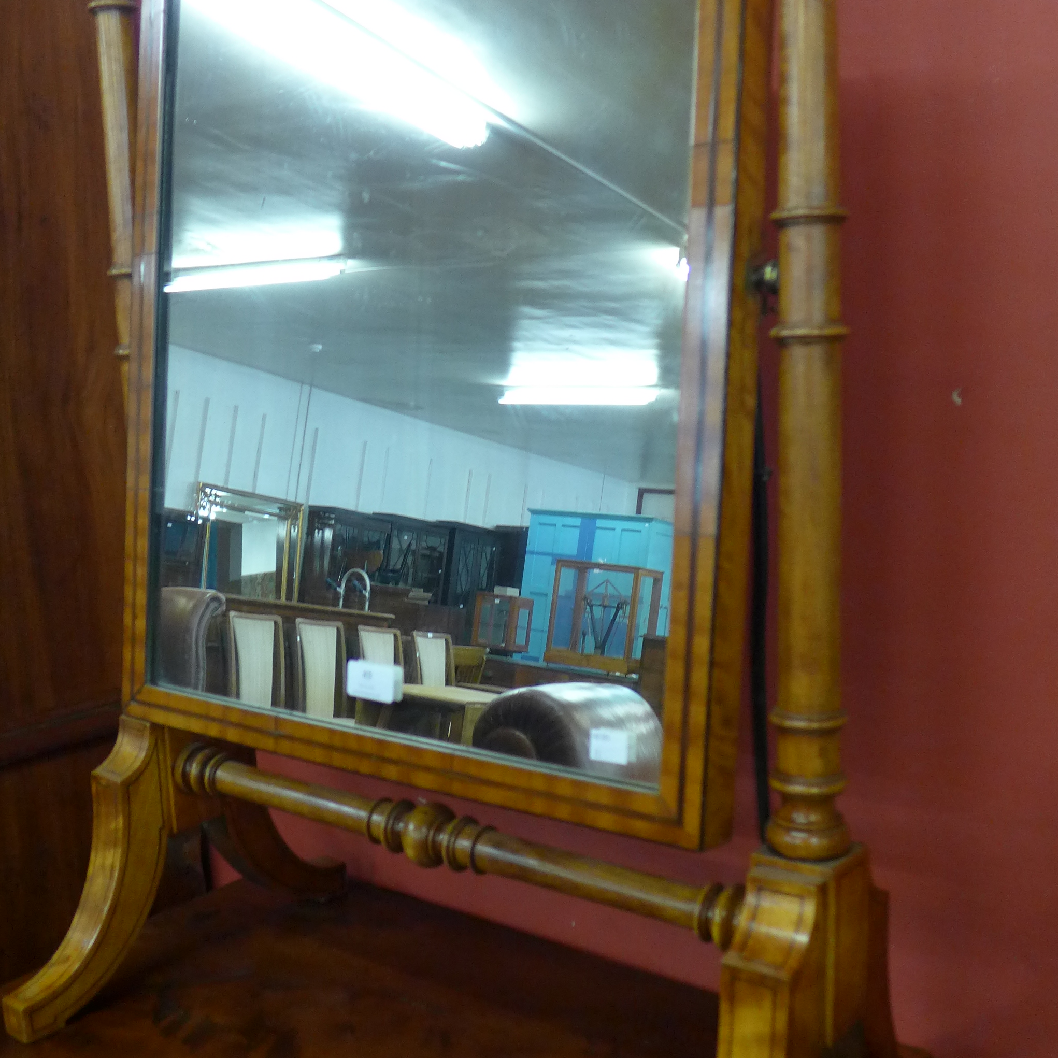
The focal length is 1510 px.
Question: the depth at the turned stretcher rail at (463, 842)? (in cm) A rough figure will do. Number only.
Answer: 87

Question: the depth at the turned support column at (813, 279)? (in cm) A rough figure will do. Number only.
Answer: 73

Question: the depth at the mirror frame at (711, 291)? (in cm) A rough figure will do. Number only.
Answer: 75

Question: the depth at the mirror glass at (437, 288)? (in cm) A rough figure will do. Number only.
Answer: 91

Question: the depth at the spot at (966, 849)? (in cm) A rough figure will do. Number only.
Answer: 93

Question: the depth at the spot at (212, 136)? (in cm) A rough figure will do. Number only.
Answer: 100

